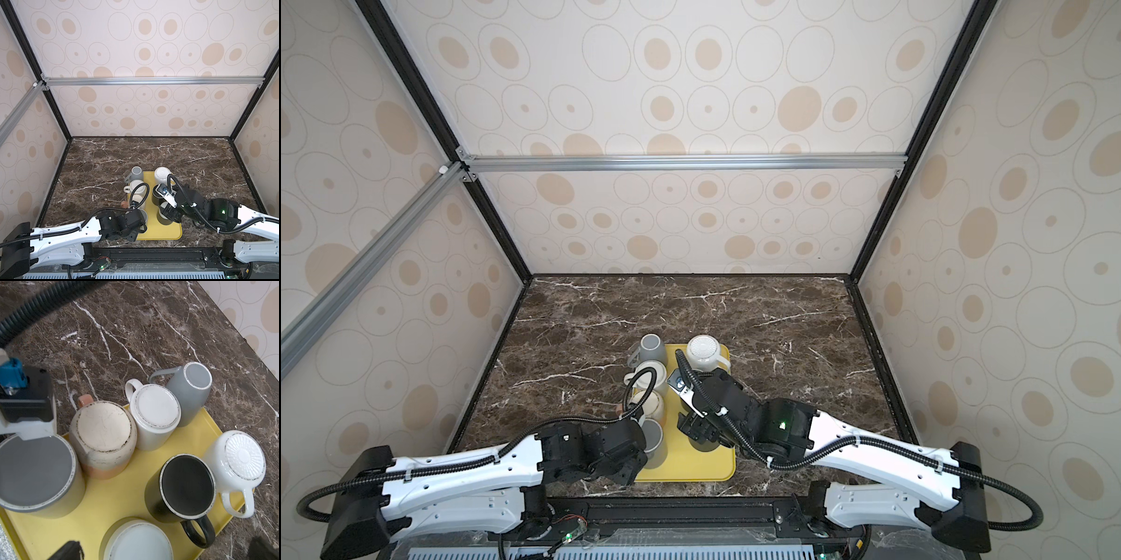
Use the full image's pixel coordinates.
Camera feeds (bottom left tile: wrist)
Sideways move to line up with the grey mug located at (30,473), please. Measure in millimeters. 126 left
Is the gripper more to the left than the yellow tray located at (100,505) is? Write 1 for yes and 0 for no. 0
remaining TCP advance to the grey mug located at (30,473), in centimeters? 8.6
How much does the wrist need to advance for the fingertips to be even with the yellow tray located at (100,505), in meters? 0.157
